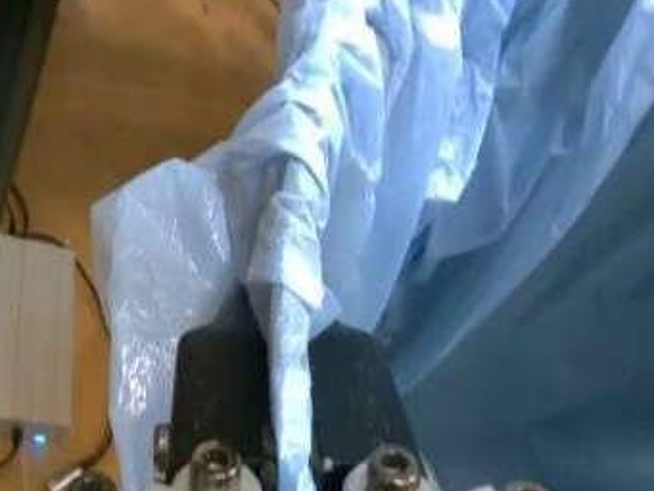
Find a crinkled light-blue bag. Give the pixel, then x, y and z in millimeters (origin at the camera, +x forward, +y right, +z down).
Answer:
(530, 139), at (179, 53, -21)

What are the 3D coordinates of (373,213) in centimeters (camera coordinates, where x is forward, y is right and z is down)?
(14.6, 1.0, -0.5)

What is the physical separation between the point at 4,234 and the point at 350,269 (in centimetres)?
94.4

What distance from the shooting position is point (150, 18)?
1.478 m

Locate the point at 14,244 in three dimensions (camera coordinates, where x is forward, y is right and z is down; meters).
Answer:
(0.928, -0.499, -0.004)

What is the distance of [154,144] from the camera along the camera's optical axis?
4.191ft

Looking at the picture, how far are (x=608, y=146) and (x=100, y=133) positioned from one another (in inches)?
46.10

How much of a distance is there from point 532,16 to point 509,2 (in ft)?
0.045

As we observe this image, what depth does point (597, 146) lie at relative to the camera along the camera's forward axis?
0.176 m

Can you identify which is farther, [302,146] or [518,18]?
[518,18]

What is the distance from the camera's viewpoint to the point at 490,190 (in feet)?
0.597

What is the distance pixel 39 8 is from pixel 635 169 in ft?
0.971

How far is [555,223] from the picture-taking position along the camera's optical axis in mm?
185

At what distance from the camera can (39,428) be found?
2.695 ft

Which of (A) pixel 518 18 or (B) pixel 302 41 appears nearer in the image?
(B) pixel 302 41

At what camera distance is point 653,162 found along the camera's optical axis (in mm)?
195

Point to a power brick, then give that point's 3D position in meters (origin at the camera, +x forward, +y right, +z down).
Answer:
(25,342), at (0.862, -0.448, 0.107)

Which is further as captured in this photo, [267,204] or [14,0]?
[14,0]

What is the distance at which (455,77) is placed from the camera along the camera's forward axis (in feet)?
0.503
